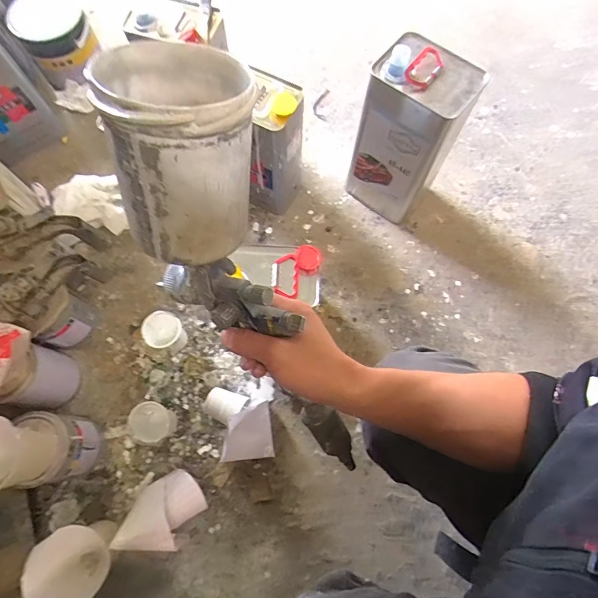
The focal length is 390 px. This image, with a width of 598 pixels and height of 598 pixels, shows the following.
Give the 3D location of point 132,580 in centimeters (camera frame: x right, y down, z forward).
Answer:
(-27.5, 46.5, 64.0)

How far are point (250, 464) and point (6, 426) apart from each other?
381mm

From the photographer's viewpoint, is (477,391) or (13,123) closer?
(477,391)

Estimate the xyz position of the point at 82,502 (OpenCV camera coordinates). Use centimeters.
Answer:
(-38.4, 36.1, 69.0)

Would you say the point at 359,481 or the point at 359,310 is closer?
the point at 359,481

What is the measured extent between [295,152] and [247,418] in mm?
495

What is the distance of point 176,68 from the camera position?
260 mm

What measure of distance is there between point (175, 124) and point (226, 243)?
96mm

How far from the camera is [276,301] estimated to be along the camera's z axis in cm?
33.7

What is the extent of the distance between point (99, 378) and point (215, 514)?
1.109 feet

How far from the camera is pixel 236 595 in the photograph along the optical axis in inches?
25.33

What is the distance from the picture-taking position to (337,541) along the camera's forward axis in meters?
0.67

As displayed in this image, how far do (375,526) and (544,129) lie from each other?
972mm

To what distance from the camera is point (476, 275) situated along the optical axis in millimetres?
840

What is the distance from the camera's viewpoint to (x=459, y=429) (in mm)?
334

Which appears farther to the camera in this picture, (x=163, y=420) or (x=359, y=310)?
(x=359, y=310)

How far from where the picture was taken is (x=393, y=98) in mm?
627

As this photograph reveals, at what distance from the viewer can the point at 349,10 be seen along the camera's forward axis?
2.915ft

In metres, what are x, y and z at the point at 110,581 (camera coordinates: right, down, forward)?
(-0.308, 0.462, 0.634)

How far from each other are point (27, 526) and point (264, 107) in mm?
781

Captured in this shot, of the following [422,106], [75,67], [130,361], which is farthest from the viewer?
[75,67]

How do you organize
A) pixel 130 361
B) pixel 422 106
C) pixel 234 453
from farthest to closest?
pixel 130 361
pixel 234 453
pixel 422 106

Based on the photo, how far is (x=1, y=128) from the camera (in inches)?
32.79
